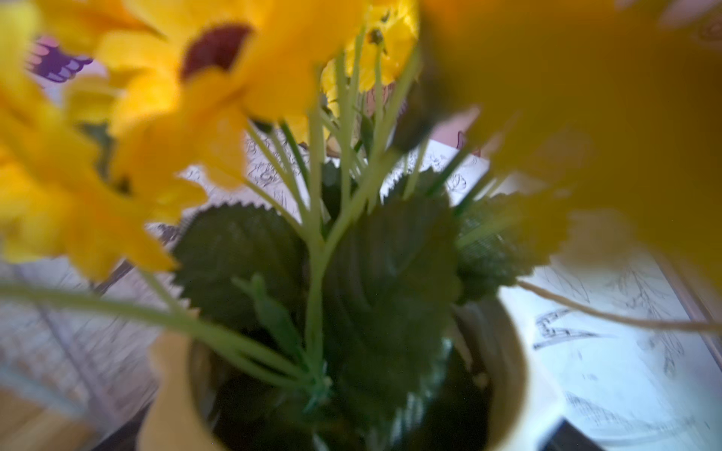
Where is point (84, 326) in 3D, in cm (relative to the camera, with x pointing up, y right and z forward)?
(-5.2, -13.9, 13.2)

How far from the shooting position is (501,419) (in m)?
0.060

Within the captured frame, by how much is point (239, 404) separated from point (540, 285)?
23.9 centimetres

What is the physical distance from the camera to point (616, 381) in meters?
0.163

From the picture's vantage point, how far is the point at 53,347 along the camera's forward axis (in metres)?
0.123

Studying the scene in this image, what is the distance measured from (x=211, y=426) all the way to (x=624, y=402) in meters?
0.228

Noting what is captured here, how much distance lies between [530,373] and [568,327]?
176 mm

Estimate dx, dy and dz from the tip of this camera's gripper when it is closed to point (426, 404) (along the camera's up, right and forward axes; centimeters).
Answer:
(0.9, 1.8, -3.5)

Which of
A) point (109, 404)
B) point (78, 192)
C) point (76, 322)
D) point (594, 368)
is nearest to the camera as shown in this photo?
point (78, 192)

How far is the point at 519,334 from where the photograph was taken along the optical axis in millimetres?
65

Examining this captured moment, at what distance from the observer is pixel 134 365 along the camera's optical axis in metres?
0.124

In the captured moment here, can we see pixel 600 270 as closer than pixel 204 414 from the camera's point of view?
No

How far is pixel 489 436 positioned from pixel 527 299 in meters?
0.174

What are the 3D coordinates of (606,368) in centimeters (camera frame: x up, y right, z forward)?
(-9.2, 17.1, 16.8)

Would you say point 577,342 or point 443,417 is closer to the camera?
point 443,417

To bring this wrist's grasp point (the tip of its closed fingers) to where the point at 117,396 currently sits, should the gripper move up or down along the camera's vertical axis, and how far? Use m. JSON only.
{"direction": "down", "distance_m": 0.024}

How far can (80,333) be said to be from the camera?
129 mm

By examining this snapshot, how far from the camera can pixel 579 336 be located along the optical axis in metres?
0.182

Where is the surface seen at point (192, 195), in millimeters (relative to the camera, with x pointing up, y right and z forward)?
(6, -38, 61)

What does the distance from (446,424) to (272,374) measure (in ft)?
0.152

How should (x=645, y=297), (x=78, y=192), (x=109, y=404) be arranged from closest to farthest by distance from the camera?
(x=78, y=192), (x=109, y=404), (x=645, y=297)

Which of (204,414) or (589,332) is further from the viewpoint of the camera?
(589,332)

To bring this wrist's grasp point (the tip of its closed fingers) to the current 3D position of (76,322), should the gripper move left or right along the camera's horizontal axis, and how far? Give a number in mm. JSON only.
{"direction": "left", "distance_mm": 143}

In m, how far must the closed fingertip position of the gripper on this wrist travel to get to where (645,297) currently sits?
0.289

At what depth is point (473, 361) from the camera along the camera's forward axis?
75 millimetres

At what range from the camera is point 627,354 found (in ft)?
0.585
